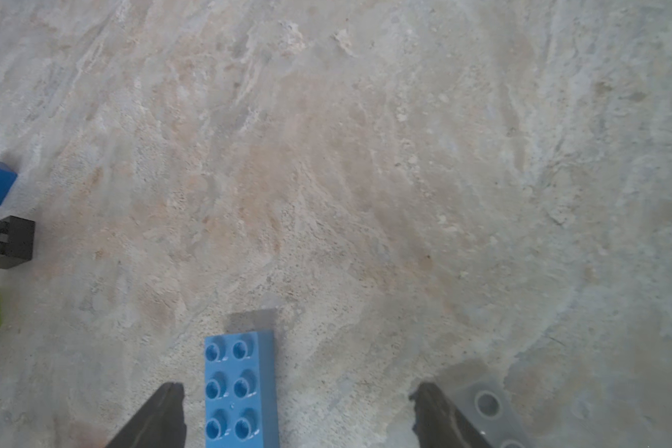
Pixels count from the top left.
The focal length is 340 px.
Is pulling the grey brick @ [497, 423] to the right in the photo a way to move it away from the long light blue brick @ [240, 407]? yes
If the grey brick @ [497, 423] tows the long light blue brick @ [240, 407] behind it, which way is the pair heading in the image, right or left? right
